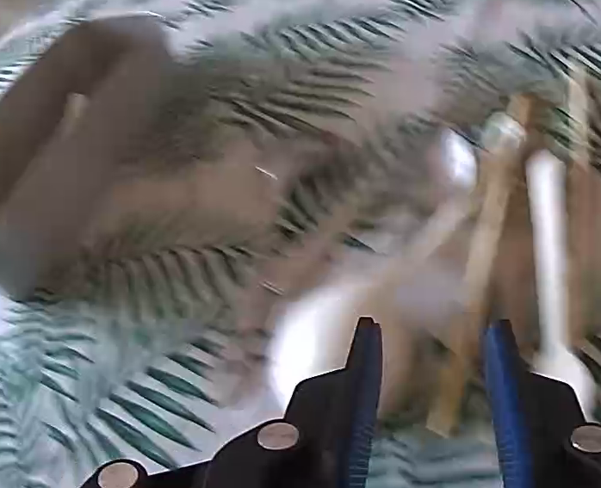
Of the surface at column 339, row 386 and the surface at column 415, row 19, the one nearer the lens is the surface at column 339, row 386.
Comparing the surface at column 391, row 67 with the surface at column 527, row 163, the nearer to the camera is the surface at column 527, row 163.
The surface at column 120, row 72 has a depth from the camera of 31.4cm.
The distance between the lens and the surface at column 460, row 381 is 19.3cm.
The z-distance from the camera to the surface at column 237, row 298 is 25.0cm.
